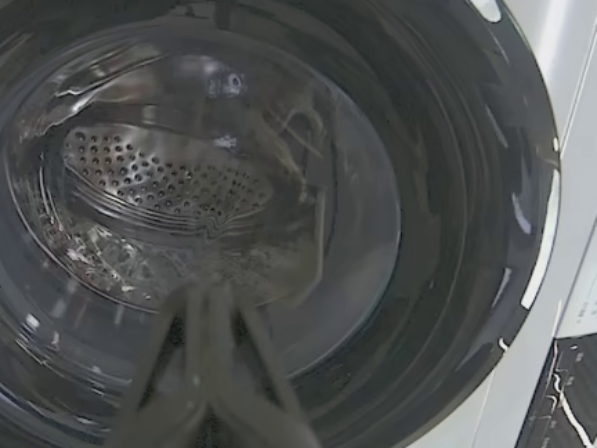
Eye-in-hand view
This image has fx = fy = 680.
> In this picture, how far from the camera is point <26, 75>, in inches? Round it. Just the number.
16
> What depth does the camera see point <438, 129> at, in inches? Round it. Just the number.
16
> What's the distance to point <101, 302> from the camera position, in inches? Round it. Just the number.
21
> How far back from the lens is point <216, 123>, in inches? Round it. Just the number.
18
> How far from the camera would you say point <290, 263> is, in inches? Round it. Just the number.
21
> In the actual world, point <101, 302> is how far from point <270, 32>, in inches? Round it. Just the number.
11
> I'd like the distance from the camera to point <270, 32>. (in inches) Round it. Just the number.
15
